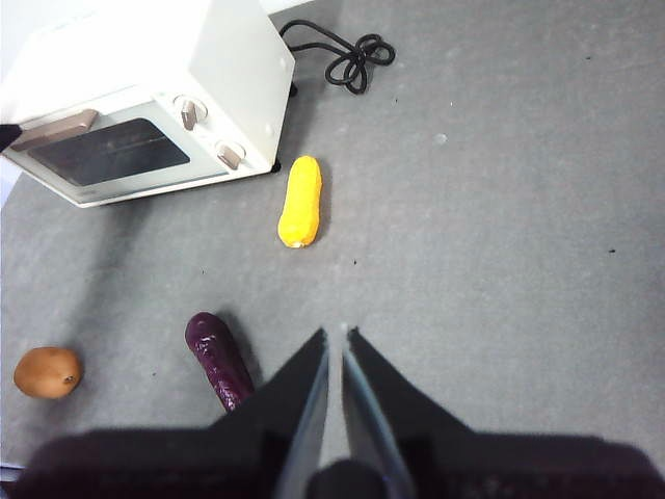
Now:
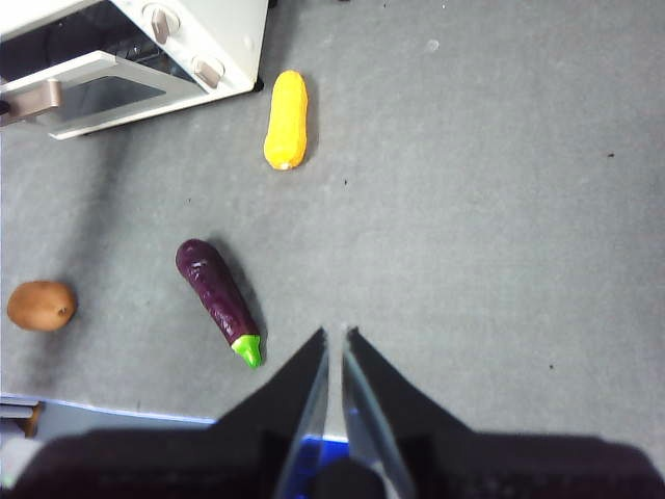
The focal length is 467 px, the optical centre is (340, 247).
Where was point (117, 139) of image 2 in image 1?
[137, 210]
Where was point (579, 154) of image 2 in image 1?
[581, 248]
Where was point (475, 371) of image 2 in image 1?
hidden
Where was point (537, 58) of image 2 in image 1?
[539, 156]
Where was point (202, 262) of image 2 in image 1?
[210, 336]
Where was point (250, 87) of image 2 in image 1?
[268, 169]
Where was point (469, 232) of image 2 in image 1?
[475, 319]
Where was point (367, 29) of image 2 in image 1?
[379, 121]
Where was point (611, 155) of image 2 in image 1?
[612, 251]
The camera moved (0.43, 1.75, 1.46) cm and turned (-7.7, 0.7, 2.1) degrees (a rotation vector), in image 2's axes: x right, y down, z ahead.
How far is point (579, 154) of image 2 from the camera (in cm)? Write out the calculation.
Same point in image 1: (581, 248)
Lens distortion: small
Corrected for the turn = (581, 248) rotated by (7.7, -0.7, -2.1) degrees = (575, 176)
Disparity in y = 176 - 154 = 22 px
Pixels from centre = 176 - 247 = -71 px
Depth = (focal length * move down - pixels from centre * move ahead) / disparity = (467 * 1.75 - (-71) * 1.46) / 22 = (817.25 - (-103.66)) / 22 = 920.91 / 22 = 41.9 cm
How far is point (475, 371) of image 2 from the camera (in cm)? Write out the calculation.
Same point in image 1: hidden, so can't triangulate
Depth ≈ 39.0 cm
